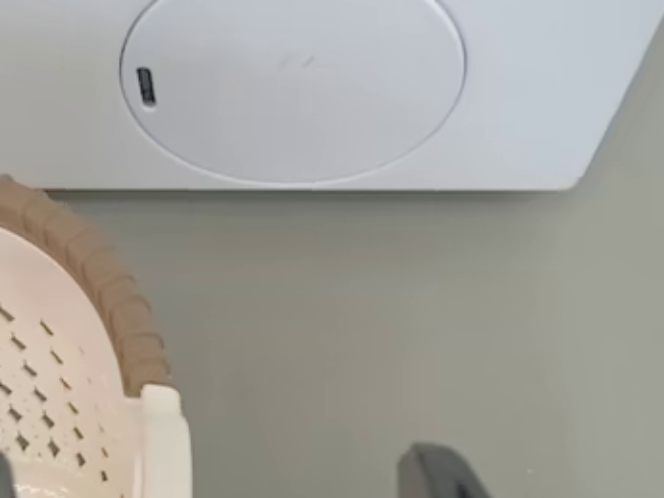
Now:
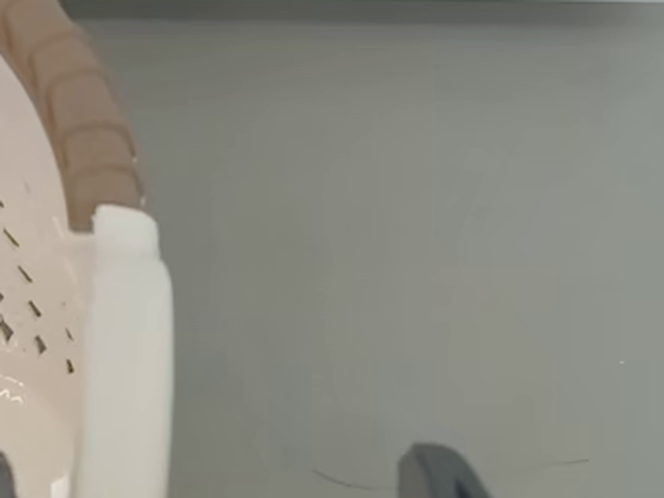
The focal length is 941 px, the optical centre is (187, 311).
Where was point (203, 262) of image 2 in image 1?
[202, 392]
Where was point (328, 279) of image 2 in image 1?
[300, 404]
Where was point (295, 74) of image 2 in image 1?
[271, 242]
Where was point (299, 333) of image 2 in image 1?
[278, 447]
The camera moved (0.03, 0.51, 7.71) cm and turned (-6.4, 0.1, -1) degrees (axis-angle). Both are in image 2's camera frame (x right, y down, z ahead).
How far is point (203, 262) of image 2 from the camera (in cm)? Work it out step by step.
In image 1: (202, 392)
Lens distortion: small
Corrected for the turn = (202, 392) rotated by (6.4, -0.1, 1) degrees = (200, 287)
Parallax in y = 287 - 262 = 25 px
Pixels from centre = 287 - 311 = -24 px
Depth = (focal length · move down - pixels from centre · move ahead) / parallax = (941 · 0.51 - (-24) · 7.71) / 25 = (479.91 - (-185.04)) / 25 = 664.95 / 25 = 26.6 cm
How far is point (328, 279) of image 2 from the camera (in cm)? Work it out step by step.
In image 1: (300, 404)
Lens distortion: small
Corrected for the turn = (300, 404) rotated by (6.4, -0.1, 1) degrees = (297, 301)
Parallax in x = 297 - 328 = -31 px
Pixels from centre = 297 - 187 = 110 px
Depth = (focal length · move right - pixels from centre · move ahead) / parallax = (941 · 0.03 - 110 · 7.71) / (-31) = (28.23 - 848.1) / (-31) = -819.87 / (-31) = 26.4 cm
